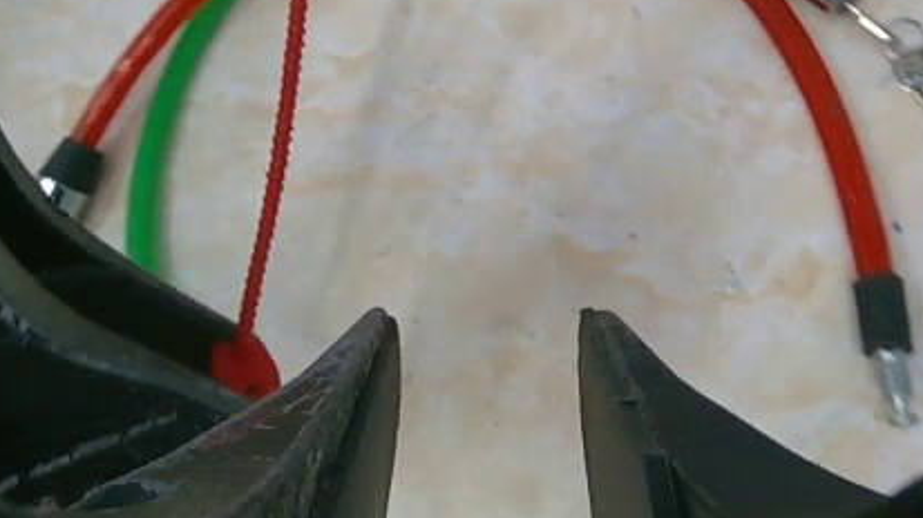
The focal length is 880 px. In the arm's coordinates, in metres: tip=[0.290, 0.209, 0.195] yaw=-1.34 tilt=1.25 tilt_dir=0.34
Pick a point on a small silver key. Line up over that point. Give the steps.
Small silver key: at (921, 63)
Going straight down, the gripper lands at: (653, 436)
Error right in the image ≈ 0.107 m
Error up in the image ≈ 0.128 m
Image right, in the arm's axes = (cos(yaw), sin(yaw)) = (cos(-1.34), sin(-1.34)) = (0.229, -0.973)
Image up, in the arm's axes = (-sin(yaw), cos(yaw)) = (0.973, 0.229)
Move = error right × image right + error up × image up = 0.107 × (0.229, -0.973) + 0.128 × (0.973, 0.229) = (0.149, -0.075) m
Goal = tip + move = (0.290, 0.209) + (0.149, -0.075) = (0.439, 0.134) m
Length of the move = √(0.149² + (-0.075)²) = 0.167 m
Lined up before the move (within 0.02 m)? 0.167 ≥ 0.02, so no
